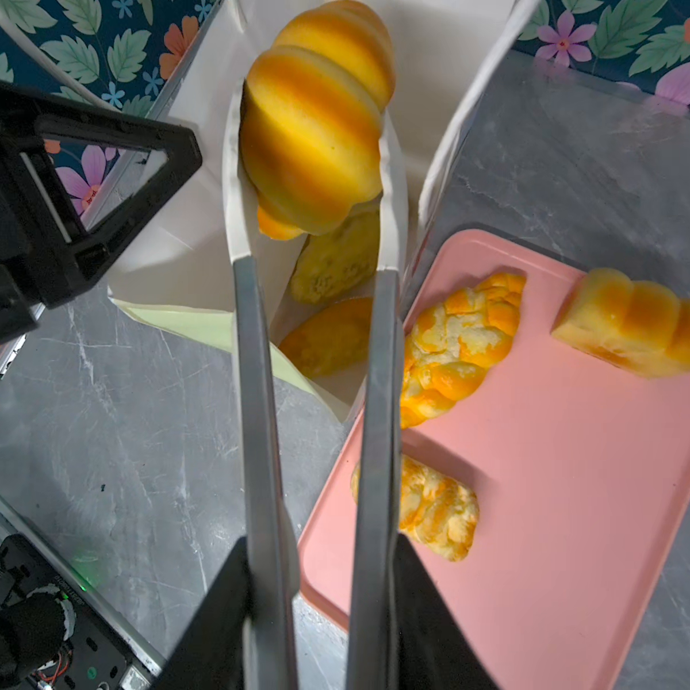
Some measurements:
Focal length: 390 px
When handing tools across in bottom-to-top image order, which of the croissant at pixel x=315, y=119 or the square loaf at pixel x=637, y=328 passes over first? -> the square loaf
In a selfie-style mirrored version of this photo, is the square loaf at pixel x=637, y=328 on the right side? -> no
Suppose a radar at the camera lens pinged once. Would the echo off the square loaf at pixel x=637, y=328 arrive after the echo off the croissant at pixel x=315, y=119? -> yes
If the gripper's shell got scuffed by the square loaf at pixel x=637, y=328, which side, left or right in the camera's view, would the scuff least likely be on? -> left
Trimming the image upward from its lower edge, which of the square loaf at pixel x=637, y=328 or the croissant at pixel x=315, y=119 is the last to be trimmed off? -> the croissant
Consider two claims. First: the croissant at pixel x=315, y=119 is farther from the lens than the square loaf at pixel x=637, y=328. Second: the square loaf at pixel x=637, y=328 is farther from the lens than the croissant at pixel x=315, y=119. Which one is correct, the first claim or the second claim? -> the second claim
